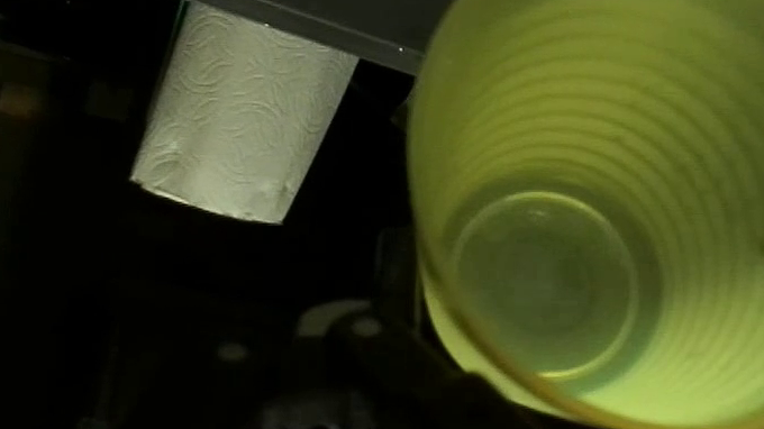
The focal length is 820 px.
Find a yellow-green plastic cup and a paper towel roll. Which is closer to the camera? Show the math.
Yellow-green plastic cup: at (666, 179), depth ~ 18.8 cm
Paper towel roll: at (252, 83), depth ~ 61.6 cm
Comparison: 18.8 < 61.6
Closer to the camera: yellow-green plastic cup
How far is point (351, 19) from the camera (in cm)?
46.6
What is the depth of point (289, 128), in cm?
63.8
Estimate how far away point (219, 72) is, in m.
0.614
